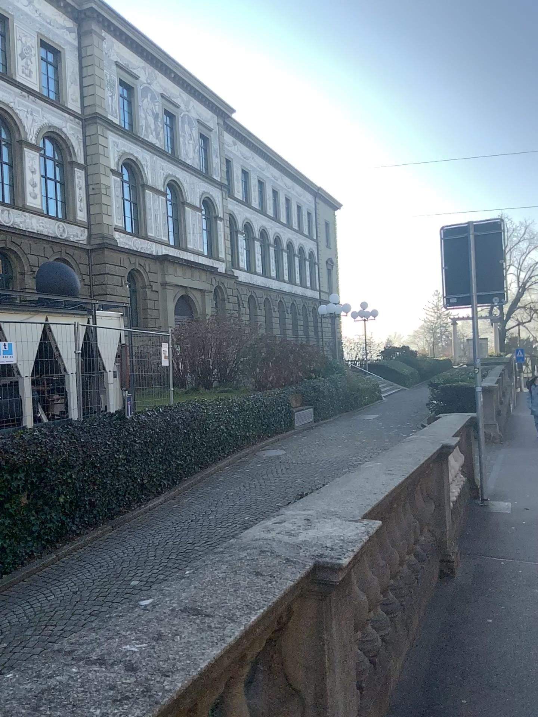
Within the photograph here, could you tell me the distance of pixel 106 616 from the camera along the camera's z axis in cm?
132

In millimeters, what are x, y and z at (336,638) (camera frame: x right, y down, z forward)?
(231, 970, 2002)

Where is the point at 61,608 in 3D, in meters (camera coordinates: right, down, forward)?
(-0.50, 0.62, 1.43)

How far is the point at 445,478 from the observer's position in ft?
15.9

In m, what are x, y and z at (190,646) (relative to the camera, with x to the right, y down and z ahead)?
(-0.15, 0.59, 1.19)

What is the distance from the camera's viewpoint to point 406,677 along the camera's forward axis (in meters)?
3.11

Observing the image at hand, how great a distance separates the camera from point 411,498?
405cm

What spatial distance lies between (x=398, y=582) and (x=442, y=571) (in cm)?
132

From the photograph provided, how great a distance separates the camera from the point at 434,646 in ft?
11.3

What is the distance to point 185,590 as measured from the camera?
1.47 meters

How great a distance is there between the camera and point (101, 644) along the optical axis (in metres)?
1.17

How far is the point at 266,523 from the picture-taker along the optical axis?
2.10 m

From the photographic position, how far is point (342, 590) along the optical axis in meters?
1.98

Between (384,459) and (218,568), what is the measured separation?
2.16 m
